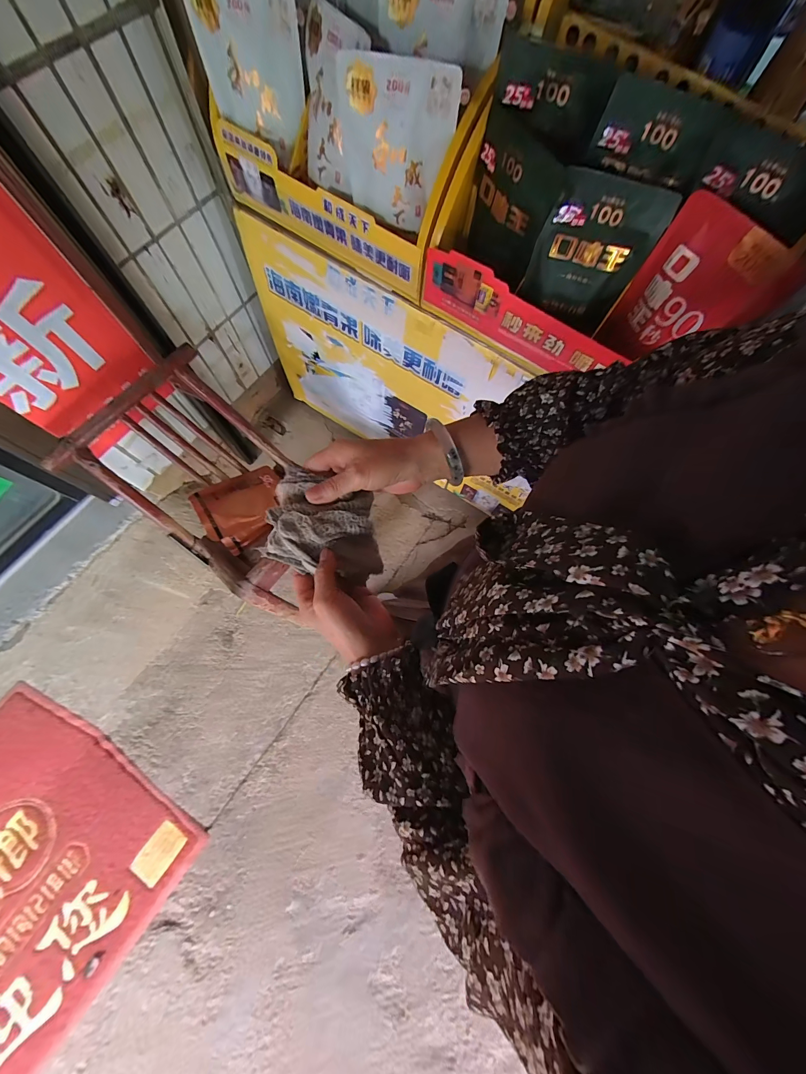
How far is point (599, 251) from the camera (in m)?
0.49
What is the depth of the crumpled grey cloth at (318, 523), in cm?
34.8
